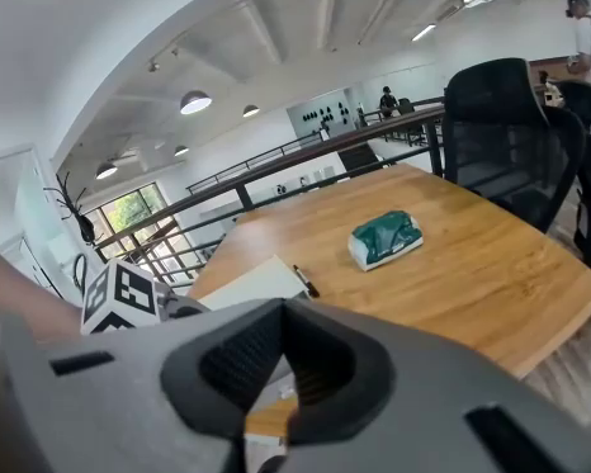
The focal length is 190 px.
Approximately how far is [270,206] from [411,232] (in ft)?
2.731

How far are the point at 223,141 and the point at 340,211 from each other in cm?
628.7

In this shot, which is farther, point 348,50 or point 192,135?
point 192,135

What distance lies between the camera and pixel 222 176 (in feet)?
20.658

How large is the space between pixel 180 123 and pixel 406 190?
6.824 metres

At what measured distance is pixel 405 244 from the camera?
16.20 inches

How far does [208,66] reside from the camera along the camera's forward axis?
9.631ft

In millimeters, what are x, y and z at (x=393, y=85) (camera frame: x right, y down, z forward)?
(3134, -4550, 4470)

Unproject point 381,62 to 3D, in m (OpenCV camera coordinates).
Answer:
(2.685, -5.125, 4.111)

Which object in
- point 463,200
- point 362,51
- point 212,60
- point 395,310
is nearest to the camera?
point 395,310

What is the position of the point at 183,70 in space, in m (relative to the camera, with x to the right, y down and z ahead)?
(-2.347, -3.381, 2.707)

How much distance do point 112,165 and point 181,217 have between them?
2842mm

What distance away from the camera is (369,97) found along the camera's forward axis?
187.48 inches

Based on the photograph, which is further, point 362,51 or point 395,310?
point 362,51

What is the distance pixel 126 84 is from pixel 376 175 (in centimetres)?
442.0

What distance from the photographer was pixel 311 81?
4507 millimetres

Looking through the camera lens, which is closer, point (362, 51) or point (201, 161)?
point (362, 51)

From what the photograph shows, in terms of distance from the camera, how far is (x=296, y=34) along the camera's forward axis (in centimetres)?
309.7

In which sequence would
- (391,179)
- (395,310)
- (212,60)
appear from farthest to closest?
(212,60), (391,179), (395,310)

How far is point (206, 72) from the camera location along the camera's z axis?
3194 millimetres

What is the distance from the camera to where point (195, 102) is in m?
2.122

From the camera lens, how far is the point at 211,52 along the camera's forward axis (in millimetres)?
2661

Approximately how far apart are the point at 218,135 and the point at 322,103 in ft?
11.706
